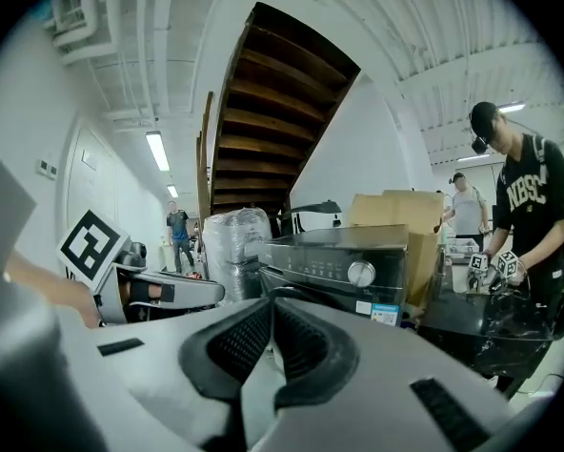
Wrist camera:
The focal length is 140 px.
<question>What is the direct line distance between point [245, 247] and point [244, 185], in feet? Tell me briefly.</question>
<answer>The segment joining point [245, 247] and point [244, 185] has a length of 3.3 ft.</answer>
<question>Tell me which of point [245, 247] and point [341, 117] sits nearer to the lens. Tell me briefly.</question>
<answer>Point [245, 247] and point [341, 117] differ in depth, and the closer of them is point [245, 247].</answer>
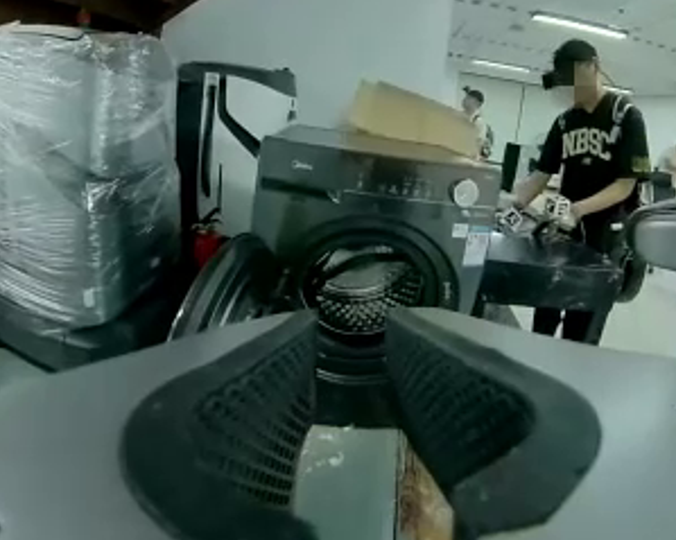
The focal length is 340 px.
<question>What is the direct line distance between point [376, 337] and point [53, 129], in feet? Tell me briefly.</question>
<answer>The segment joining point [376, 337] and point [53, 129] has a length of 3.4 ft.</answer>
<question>Tell me which of point [367, 118] and point [55, 254] sits nearer to the lens. Tell me briefly.</question>
<answer>Point [367, 118] and point [55, 254] differ in depth, and the closer of them is point [55, 254].</answer>
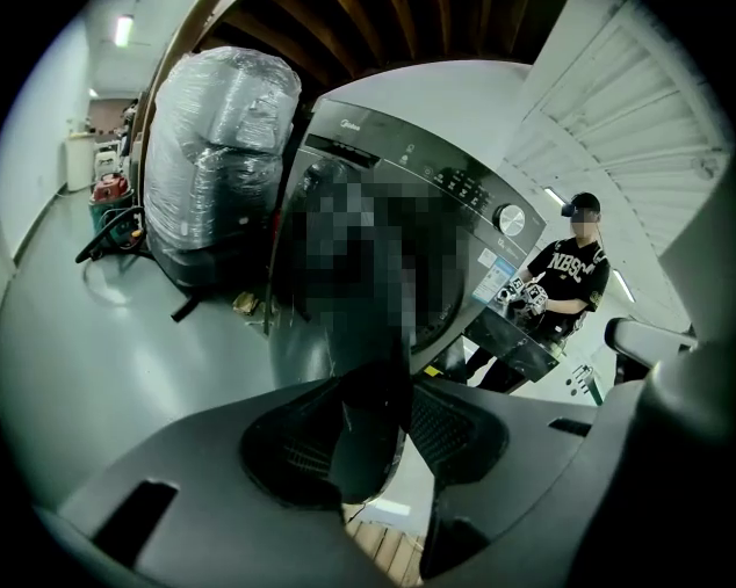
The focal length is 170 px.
<question>What is the direct line distance between point [421, 133] and point [526, 313], in feet? Tell me briefly.</question>
<answer>The segment joining point [421, 133] and point [526, 313] has a length of 3.1 ft.</answer>
<question>Tell me which of point [260, 312] and point [233, 194] sits nearer to the lens. Tell me briefly.</question>
<answer>Point [260, 312] and point [233, 194] differ in depth, and the closer of them is point [233, 194].</answer>
